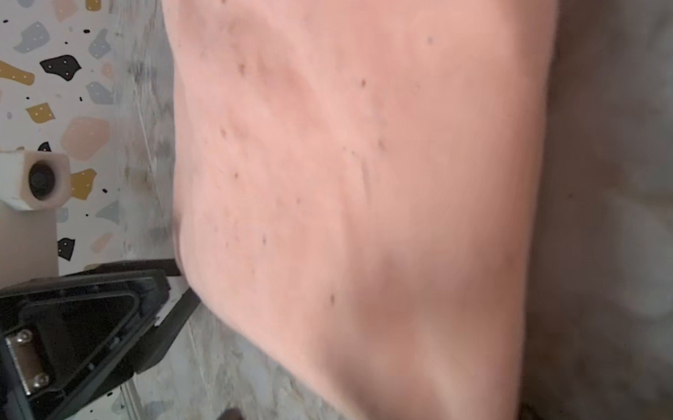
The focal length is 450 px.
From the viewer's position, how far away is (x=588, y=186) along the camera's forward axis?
0.252 feet

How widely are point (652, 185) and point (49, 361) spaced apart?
259 millimetres

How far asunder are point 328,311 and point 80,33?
26.65 inches

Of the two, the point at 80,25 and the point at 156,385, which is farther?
the point at 80,25

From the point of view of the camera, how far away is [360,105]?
0.300ft

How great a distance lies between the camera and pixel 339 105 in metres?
0.10

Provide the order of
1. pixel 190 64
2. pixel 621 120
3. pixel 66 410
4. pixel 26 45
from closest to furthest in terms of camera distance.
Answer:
pixel 621 120 < pixel 190 64 < pixel 66 410 < pixel 26 45

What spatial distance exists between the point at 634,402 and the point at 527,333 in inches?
0.86

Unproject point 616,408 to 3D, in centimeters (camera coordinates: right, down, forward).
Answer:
(5.0, 3.3, 7.8)

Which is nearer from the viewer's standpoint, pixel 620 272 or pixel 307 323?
pixel 620 272

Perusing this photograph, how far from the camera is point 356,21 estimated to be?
0.09m

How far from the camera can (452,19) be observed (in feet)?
0.23

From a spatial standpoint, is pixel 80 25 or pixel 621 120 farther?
pixel 80 25

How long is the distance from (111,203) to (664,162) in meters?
0.74

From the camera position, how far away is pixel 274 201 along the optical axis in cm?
13.2

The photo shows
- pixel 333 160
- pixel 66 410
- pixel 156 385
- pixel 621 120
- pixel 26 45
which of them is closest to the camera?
pixel 621 120

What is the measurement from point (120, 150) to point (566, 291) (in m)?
0.59

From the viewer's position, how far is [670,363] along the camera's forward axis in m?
0.07

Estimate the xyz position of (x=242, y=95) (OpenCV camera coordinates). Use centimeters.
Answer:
(-2.7, -3.2, 13.4)

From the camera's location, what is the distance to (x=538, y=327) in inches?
3.54

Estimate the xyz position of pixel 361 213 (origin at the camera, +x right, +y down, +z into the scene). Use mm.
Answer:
(6, 0, 100)

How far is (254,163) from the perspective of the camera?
137 mm

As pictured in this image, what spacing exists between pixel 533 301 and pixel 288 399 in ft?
0.46
